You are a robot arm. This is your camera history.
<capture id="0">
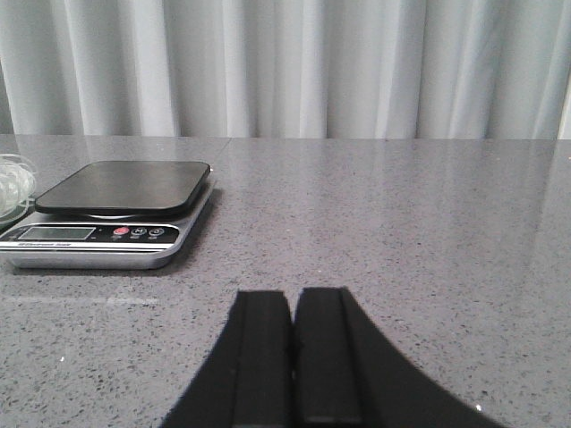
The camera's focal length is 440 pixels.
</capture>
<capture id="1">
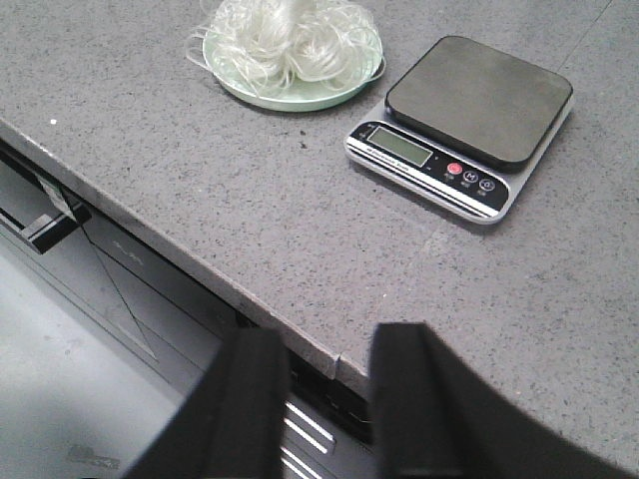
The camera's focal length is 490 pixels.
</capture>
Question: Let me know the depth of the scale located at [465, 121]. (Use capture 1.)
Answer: 42.7 cm.

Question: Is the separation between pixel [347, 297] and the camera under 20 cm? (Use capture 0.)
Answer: Yes.

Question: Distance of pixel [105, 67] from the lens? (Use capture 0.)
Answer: 77.4 cm.

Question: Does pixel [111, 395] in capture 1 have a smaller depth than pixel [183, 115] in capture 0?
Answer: No.

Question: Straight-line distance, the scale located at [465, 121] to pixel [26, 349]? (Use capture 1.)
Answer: 120.4 cm.

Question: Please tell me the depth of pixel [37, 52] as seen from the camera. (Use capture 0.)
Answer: 76.9 cm.

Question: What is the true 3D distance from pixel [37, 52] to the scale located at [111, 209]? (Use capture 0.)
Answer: 56.0 cm.

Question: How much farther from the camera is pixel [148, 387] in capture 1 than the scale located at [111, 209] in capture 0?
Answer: 77.5 cm.

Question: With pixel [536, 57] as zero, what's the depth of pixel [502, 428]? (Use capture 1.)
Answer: -47.5 cm.

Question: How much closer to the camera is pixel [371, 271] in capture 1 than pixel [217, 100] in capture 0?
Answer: 41.7 cm.

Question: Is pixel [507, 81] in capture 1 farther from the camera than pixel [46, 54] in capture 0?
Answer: No.

